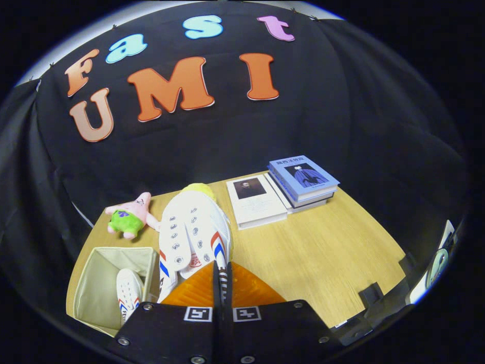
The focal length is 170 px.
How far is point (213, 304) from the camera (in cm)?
7.9
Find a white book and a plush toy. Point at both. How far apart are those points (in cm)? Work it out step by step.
White book: at (258, 207), depth ≈ 52.1 cm
Plush toy: at (130, 215), depth ≈ 51.4 cm
Offset in the image plane ≈ 43.1 cm
Depth offset = 52.1 - 51.4 = 0.7 cm
Distance = √(offset in the image plane² + depth offset²) = √(43.1² + 0.7²) = 43.1 cm
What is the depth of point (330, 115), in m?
0.683
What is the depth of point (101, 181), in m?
0.804
